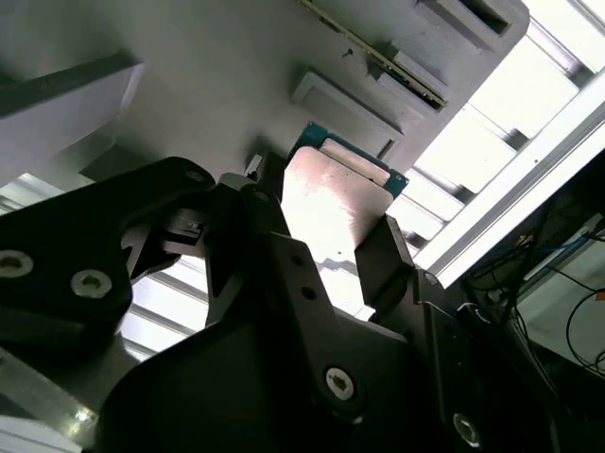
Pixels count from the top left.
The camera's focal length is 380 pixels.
which of the point at (x=362, y=102) and the point at (x=388, y=193) does the camera see from farther away -> The point at (x=362, y=102)
What's the difference between how far the point at (x=567, y=242) is and how far the point at (x=321, y=46) is from the camera? No need to be exact. -> Approximately 745 millimeters
Is the separation between the point at (x=472, y=92) and the camera under 100 millimeters? -> No
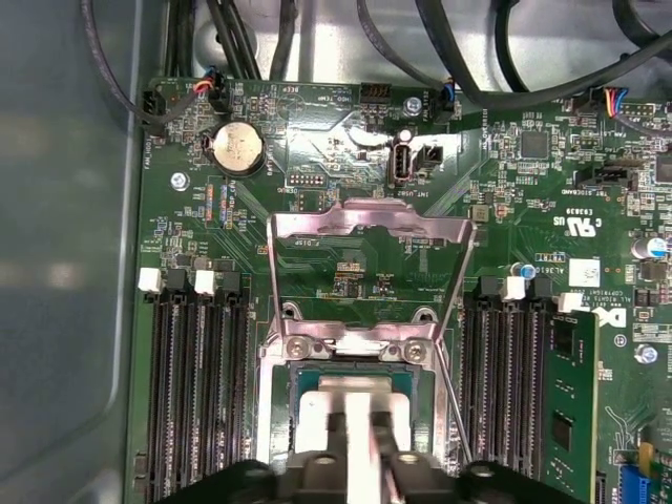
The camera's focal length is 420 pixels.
Is the separation between the point at (x=374, y=279) and the camera under 80 millimeters? -> No
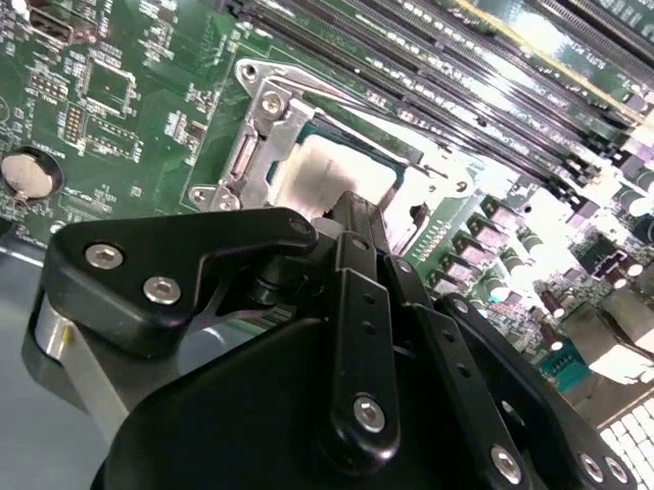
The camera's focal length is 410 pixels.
Is the separation between the point at (x=283, y=65) and the camera under 200 millimeters? -> Yes
